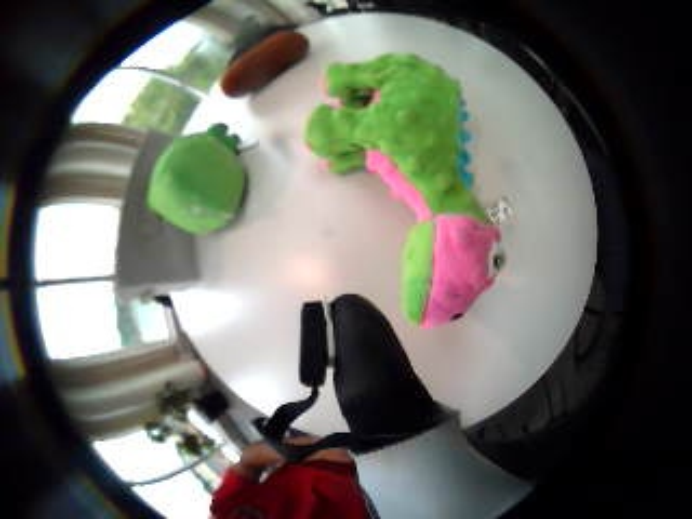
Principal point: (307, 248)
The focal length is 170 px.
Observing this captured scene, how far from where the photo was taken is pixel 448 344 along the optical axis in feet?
0.340

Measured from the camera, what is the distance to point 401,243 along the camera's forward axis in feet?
0.434

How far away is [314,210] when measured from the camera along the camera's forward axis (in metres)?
0.169

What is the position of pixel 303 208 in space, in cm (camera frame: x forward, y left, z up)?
(17.5, 0.3, 4.2)

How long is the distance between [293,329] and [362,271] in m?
0.097

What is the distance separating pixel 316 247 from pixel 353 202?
56 mm

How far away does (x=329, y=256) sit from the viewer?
0.522 ft

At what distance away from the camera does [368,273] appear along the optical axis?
0.143 m

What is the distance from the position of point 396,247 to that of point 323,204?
81mm

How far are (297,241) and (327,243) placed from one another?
0.033 meters

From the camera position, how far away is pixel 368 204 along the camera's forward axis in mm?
146

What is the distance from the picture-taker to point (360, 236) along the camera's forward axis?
14.8cm

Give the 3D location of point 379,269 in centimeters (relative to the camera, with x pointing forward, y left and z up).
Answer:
(13.9, -6.3, -1.8)

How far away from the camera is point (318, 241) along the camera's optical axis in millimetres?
165

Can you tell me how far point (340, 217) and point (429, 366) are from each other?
0.166m

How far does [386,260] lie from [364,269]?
0.067 feet

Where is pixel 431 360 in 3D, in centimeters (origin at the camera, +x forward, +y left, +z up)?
(10.9, -11.1, -10.1)

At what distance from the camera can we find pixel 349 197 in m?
0.154
